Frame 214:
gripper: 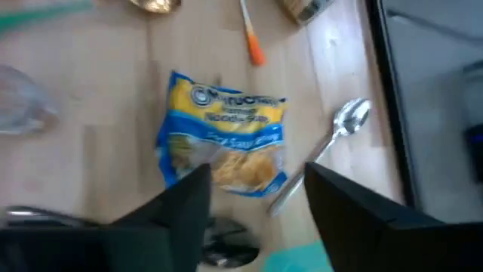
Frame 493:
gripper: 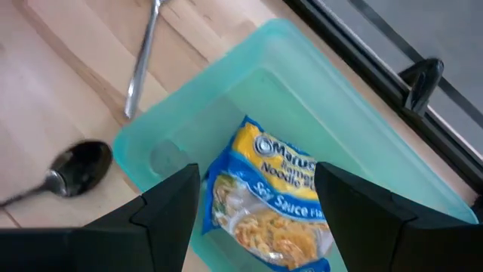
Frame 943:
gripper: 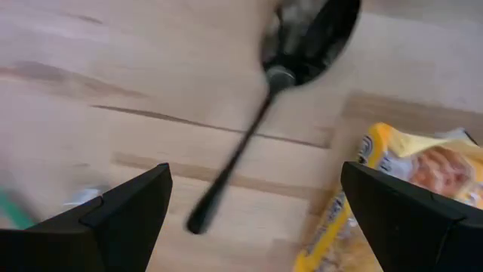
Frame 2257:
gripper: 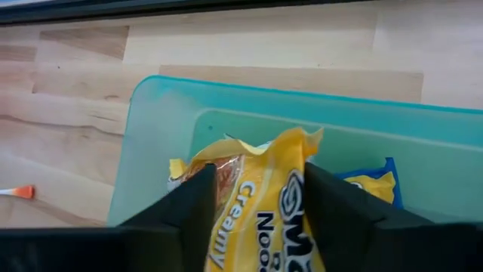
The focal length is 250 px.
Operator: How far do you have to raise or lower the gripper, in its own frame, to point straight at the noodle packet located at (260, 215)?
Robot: Down: 1.0 centimeters.
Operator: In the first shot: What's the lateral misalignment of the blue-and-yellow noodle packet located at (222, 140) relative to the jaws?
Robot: Left: 2.6 centimeters.
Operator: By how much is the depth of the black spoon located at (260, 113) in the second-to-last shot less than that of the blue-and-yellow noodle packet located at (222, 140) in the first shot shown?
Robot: 5.1 centimeters.
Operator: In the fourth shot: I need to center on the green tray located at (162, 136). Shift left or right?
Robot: Left.
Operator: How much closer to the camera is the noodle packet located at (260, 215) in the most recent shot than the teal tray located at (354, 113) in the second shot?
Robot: 18.3 centimeters.
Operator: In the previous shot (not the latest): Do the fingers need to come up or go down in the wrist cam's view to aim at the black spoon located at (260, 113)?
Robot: Up.
